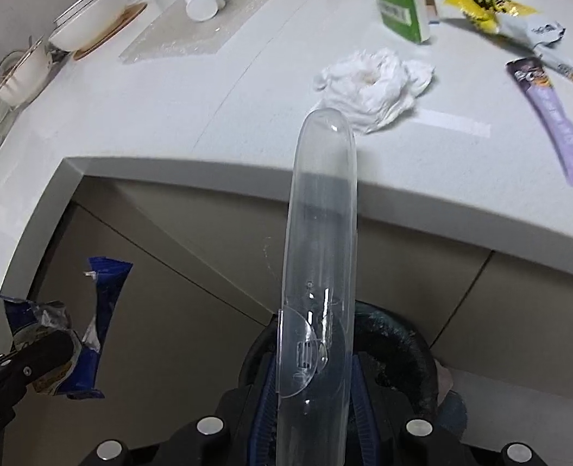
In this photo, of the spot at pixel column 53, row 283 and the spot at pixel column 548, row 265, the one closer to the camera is the spot at pixel column 548, row 265.
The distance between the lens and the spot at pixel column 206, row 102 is 246 mm.
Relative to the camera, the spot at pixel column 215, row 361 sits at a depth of 708 mm.
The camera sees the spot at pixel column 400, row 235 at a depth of 240 mm.
